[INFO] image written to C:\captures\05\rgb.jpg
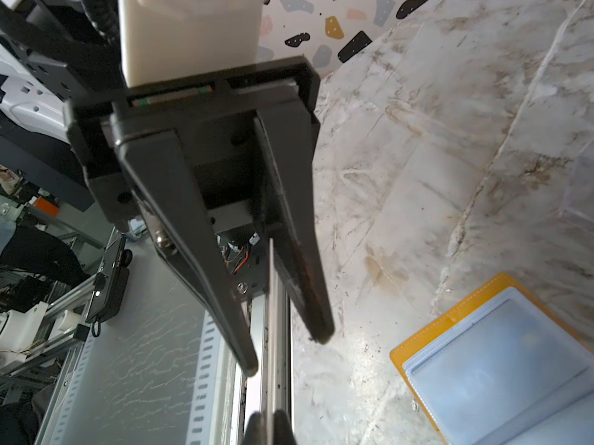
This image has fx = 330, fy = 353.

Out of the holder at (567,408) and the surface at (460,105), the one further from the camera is the surface at (460,105).
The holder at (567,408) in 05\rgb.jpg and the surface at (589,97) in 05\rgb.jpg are 23 centimetres apart.
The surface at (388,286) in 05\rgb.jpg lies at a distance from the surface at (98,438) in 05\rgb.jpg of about 46 centimetres.
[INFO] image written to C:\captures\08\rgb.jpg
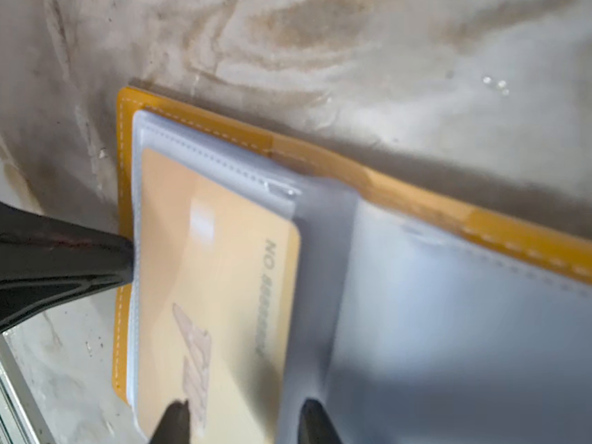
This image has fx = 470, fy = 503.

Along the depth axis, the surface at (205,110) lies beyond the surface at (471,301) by 3 centimetres.
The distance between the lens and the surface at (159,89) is 12 centimetres.
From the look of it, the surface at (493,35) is 8 centimetres from the camera.
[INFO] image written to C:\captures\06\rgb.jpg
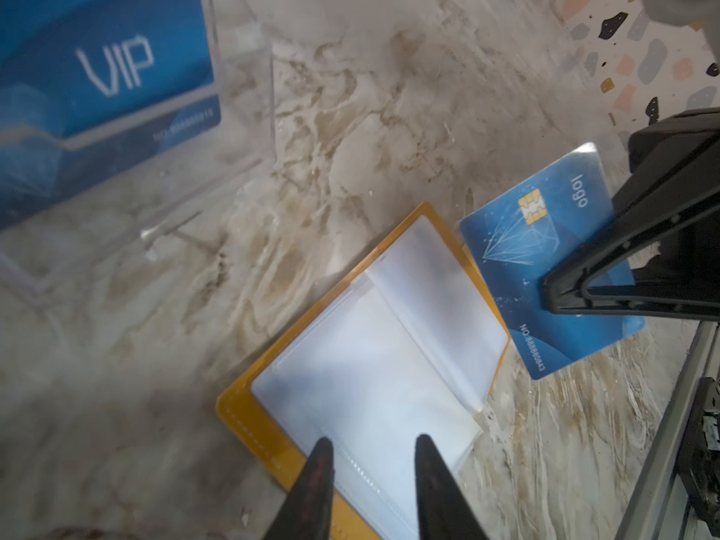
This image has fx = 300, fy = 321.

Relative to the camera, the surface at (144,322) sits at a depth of 11 centimetres.
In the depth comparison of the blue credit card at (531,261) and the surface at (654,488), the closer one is the blue credit card at (531,261).
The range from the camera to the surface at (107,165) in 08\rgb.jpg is 15 centimetres.
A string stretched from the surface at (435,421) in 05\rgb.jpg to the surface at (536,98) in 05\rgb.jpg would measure 27 centimetres.
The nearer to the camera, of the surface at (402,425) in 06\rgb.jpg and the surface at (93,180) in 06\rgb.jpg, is the surface at (93,180) in 06\rgb.jpg.
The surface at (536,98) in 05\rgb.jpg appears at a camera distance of 32 centimetres.
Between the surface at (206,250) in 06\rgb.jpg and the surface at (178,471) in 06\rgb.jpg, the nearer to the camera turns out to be the surface at (178,471) in 06\rgb.jpg.
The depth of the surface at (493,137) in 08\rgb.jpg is 8 centimetres.
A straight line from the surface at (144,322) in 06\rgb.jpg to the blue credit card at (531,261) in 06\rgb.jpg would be 15 centimetres long.
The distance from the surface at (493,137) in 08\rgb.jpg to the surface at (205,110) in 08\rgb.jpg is 7 centimetres.
